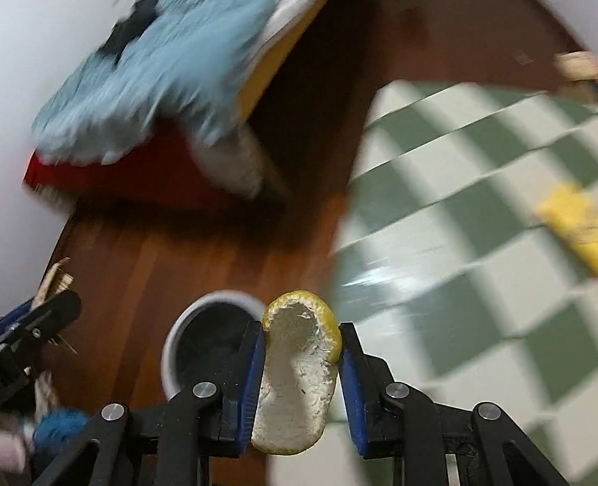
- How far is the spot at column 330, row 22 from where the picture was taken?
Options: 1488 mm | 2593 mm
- 1488 mm
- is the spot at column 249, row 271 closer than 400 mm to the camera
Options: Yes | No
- No
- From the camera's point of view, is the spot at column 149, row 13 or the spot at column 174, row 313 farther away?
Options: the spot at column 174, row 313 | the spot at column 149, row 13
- the spot at column 149, row 13
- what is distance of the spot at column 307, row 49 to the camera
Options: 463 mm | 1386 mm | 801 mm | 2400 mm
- 1386 mm
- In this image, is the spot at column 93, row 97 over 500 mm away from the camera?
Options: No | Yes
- Yes
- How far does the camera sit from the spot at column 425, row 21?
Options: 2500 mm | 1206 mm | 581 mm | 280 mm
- 1206 mm
